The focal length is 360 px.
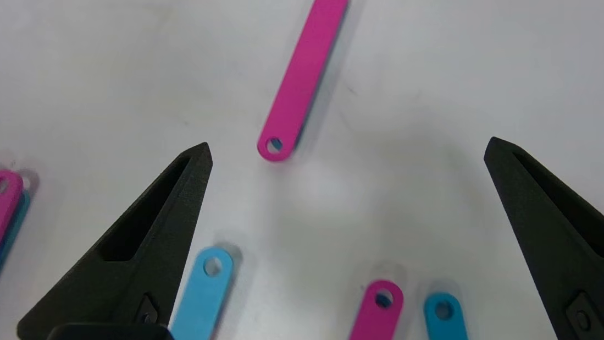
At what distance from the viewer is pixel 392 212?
197 millimetres

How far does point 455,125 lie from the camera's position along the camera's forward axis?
20.8 cm

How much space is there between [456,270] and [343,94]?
4.68 inches

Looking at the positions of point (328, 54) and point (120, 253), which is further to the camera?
point (328, 54)

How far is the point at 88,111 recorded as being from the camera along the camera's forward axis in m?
0.23

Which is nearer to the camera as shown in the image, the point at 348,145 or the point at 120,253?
the point at 120,253

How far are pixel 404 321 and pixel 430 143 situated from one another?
0.325 ft

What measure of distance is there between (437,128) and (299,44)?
3.80 inches

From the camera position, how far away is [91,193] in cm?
21.1

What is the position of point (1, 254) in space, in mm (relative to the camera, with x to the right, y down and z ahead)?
(-163, 46, 202)

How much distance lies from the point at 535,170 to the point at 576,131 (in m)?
0.14

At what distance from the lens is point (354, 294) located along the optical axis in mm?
187

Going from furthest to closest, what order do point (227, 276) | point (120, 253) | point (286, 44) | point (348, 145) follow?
point (286, 44)
point (348, 145)
point (227, 276)
point (120, 253)

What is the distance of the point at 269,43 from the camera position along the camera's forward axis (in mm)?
231

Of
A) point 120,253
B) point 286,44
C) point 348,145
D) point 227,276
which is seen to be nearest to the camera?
point 120,253

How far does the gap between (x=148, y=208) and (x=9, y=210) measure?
156 millimetres

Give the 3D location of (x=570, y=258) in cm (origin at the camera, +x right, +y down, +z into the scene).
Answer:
(6.2, 2.0, 7.9)

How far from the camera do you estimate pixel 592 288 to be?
0.07 metres

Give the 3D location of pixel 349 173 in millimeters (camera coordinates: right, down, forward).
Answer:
(28, 2, 204)

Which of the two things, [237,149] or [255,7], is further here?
[255,7]

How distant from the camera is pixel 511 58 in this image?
0.22m

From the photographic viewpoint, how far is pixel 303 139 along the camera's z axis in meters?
0.21

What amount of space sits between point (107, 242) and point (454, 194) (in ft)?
0.57
